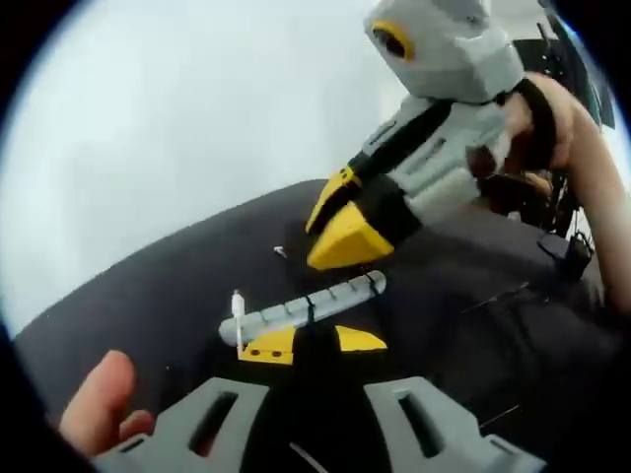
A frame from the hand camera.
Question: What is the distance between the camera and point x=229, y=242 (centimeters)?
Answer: 23.9 cm.

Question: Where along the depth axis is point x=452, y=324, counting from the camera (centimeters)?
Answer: 11.5 cm.

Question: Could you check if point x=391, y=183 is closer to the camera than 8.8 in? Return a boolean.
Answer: True

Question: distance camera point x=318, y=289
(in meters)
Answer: 0.163 m.

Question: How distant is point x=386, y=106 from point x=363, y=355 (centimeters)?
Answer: 82.5 cm.

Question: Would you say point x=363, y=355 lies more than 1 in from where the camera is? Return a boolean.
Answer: True

